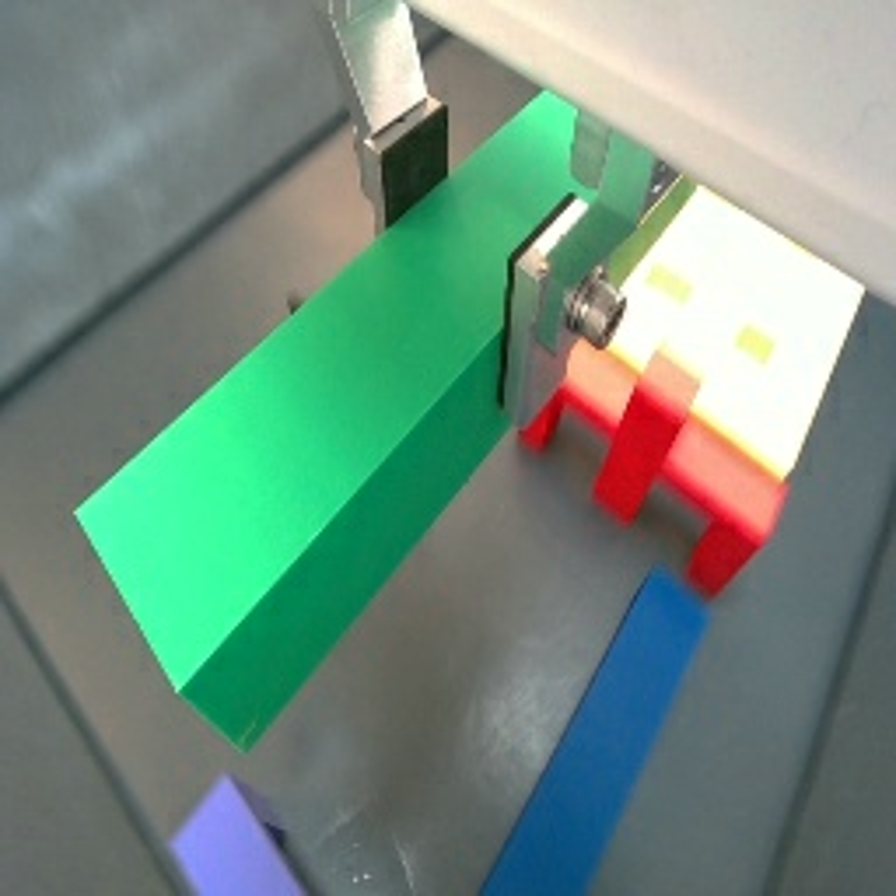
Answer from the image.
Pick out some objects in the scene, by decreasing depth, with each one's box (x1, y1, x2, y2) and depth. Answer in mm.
1. red block structure: [522, 343, 788, 595], 313 mm
2. blue rectangular block: [483, 570, 707, 896], 269 mm
3. purple block: [172, 777, 304, 896], 237 mm

